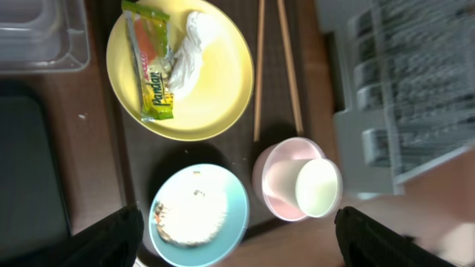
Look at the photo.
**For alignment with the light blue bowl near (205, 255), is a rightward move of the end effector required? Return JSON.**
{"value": false}

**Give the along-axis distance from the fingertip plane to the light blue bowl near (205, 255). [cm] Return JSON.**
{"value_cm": 13.1}

